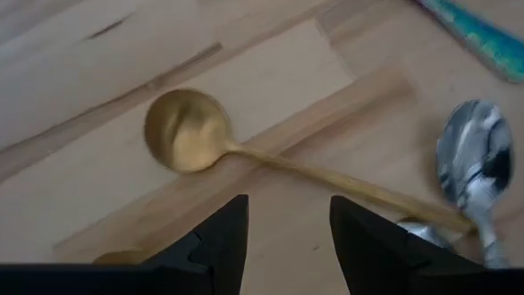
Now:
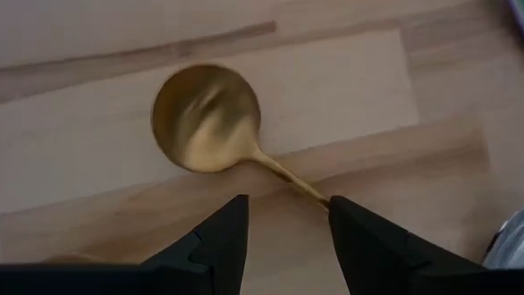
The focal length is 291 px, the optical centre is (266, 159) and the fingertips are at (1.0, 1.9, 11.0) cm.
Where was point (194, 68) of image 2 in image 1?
[164, 95]
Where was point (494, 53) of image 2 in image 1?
[393, 11]
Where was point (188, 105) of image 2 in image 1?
[166, 125]
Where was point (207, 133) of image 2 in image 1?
[186, 142]
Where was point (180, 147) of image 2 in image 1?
[170, 158]
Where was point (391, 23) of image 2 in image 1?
[307, 15]
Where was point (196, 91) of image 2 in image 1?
[168, 113]
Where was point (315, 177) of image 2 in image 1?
[284, 146]
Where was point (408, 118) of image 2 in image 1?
[342, 79]
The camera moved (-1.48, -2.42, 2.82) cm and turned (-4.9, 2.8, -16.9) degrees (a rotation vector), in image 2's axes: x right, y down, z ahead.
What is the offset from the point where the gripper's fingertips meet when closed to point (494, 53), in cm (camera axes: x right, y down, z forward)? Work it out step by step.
Same point in image 1: (393, 11)
Lens distortion: small
Without the rotation = (393, 11) rotated by (4.9, -2.8, 16.9) degrees = (423, 26)
Parallax in x = 423 - 494 = -71 px
Pixels from centre = 423 - 266 = 157 px
Depth = (focal length * move right - pixels from centre * move ahead) / parallax = (291 * (-1.48) - 157 * 2.82) / (-71) = (-430.68 - 442.74) / (-71) = -873.42 / (-71) = 12.3 cm
Right of the camera ~ 9.8 cm
Down from the camera ~ -4.6 cm
Offset = (right, down, depth) - fingertips = (9.8, -4.6, 12.3) - (1.0, 1.9, 11.0) = (8.8, -6.5, 1.3) cm
Between the fingers? no
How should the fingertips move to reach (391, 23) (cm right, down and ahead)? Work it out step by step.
Same point in image 1: (307, 15)
Lens distortion: small
Without the rotation = (307, 15) rotated by (4.9, -2.8, 16.9) degrees = (339, 2)
Parallax in x = 339 - 391 = -52 px
Pixels from centre = 339 - 266 = 73 px
Depth = (focal length * move right - pixels from centre * move ahead) / parallax = (291 * (-1.48) - 73 * 2.82) / (-52) = (-430.68 - 205.86) / (-52) = -636.54 / (-52) = 12.2 cm
Right of the camera = (x - centre x) * depth / focal length = (391 - 266) * 12.2 / 291 = 5.2 cm
Down from the camera = (y - centre y) * depth / focal length = (23 - 159) * 12.2 / 291 = -5.7 cm
Offset = (right, down, depth) - fingertips = (5.2, -5.7, 12.2) - (1.0, 1.9, 11.0) = (4.2, -7.6, 1.2) cm
Between the fingers? no
